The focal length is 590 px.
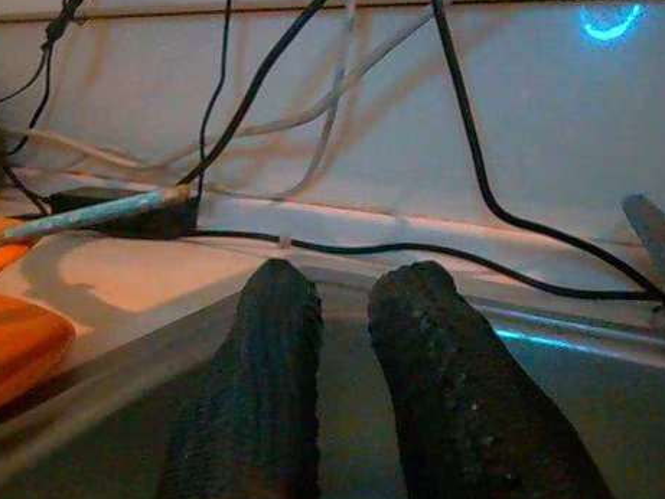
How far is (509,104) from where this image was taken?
1.318 ft

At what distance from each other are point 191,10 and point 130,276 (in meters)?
0.237

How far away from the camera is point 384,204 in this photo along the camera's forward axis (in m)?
0.474

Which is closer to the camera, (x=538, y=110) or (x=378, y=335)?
(x=378, y=335)

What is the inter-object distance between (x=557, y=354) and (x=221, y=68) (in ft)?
1.127

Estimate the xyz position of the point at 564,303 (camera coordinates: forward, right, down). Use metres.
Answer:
(0.398, 0.156, 0.036)

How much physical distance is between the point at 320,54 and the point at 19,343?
12.16 inches

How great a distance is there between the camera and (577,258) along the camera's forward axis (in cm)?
40.4

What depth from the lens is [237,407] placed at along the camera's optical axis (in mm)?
65

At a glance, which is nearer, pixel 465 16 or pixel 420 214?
pixel 465 16

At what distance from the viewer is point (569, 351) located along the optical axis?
1.128 ft

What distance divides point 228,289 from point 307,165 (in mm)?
149

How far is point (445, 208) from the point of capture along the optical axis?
451 mm

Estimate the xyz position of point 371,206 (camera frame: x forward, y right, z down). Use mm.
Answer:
(480, 31, -35)

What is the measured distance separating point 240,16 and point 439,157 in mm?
199

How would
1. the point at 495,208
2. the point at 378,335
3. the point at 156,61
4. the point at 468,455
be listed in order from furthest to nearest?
the point at 156,61
the point at 495,208
the point at 378,335
the point at 468,455

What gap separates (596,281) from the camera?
0.401 meters

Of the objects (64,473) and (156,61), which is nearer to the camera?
(64,473)

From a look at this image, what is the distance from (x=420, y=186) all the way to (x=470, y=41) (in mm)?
111

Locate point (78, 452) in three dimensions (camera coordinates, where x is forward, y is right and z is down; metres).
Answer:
(0.233, -0.105, 0.084)

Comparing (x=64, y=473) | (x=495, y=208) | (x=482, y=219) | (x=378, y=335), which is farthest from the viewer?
(x=482, y=219)

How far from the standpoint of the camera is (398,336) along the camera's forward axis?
90 millimetres

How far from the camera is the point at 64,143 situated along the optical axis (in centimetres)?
59.1
